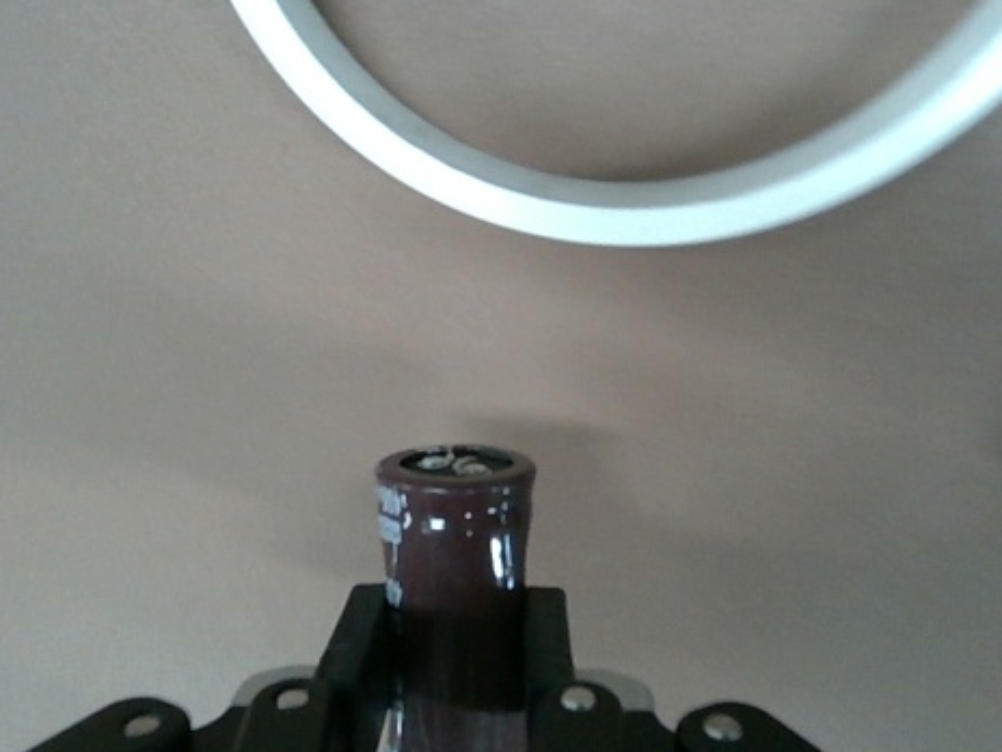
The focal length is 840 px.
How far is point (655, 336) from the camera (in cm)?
18.3
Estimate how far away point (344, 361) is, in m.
0.198
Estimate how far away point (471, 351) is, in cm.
19.2
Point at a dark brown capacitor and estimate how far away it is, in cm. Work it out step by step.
Position in the image: (454, 556)
Opposite edges: (396, 628), (521, 628)
Span in pixels = 521 - 396 = 125 px
Real span ≈ 2.2 cm
Depth = focal length × real span / span in pixels = 840 × 2.2 / 125 = 14.8 cm
